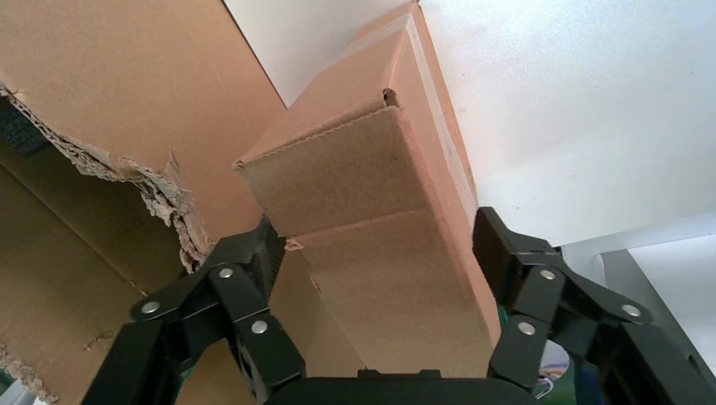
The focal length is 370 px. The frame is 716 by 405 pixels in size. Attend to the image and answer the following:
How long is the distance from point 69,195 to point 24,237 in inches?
2.47

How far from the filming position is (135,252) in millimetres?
463

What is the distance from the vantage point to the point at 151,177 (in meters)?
0.186

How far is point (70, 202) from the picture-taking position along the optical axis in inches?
16.35

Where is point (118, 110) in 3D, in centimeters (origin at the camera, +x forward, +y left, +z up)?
(18.8, 12.4, 5.0)

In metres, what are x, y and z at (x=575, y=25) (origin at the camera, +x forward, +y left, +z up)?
(0.296, -0.176, 0.148)

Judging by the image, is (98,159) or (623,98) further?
(623,98)

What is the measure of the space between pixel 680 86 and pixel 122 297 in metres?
0.617

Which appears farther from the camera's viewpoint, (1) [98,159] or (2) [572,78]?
(2) [572,78]

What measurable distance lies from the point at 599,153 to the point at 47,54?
44.2cm

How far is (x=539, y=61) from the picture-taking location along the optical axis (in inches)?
12.56

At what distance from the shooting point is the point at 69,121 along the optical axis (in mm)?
162

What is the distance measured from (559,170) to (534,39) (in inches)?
5.96

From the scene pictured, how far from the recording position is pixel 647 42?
11.77 inches

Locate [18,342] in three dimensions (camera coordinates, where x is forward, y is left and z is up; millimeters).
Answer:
(346, 323, -129)

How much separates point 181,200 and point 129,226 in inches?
13.21

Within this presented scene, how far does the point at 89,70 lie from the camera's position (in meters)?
0.180

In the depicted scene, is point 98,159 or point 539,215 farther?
point 539,215

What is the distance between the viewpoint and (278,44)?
33.5 cm

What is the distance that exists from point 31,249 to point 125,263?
3.67 inches

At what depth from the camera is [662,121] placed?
345 mm
